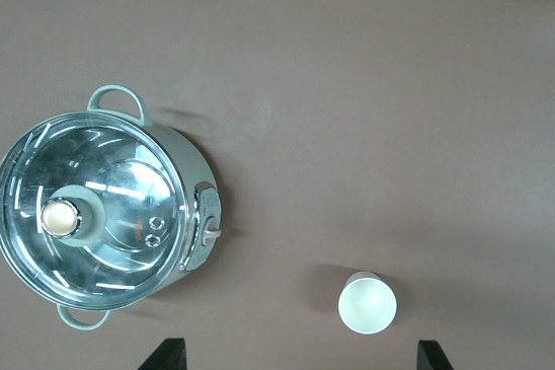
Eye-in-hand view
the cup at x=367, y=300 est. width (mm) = 77
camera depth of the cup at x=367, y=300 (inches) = 21
